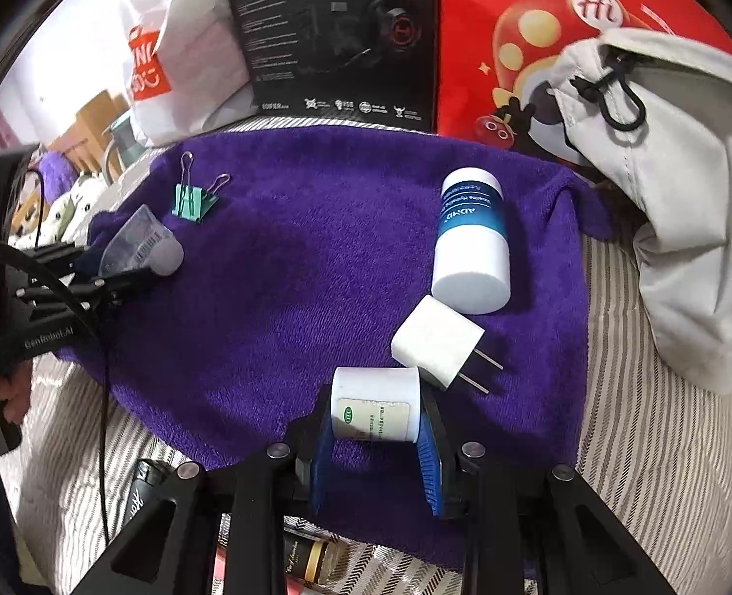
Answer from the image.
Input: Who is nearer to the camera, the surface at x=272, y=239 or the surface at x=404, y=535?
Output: surface at x=404, y=535
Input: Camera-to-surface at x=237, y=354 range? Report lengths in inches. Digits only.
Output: 5.6
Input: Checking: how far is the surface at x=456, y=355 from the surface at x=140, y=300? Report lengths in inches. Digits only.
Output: 8.0
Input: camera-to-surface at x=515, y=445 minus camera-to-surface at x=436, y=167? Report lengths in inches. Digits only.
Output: -2.9
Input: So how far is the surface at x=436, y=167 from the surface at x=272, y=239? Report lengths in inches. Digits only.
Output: 4.5
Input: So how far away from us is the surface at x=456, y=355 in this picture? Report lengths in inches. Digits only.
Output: 4.1
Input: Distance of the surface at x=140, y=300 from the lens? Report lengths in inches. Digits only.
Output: 6.6
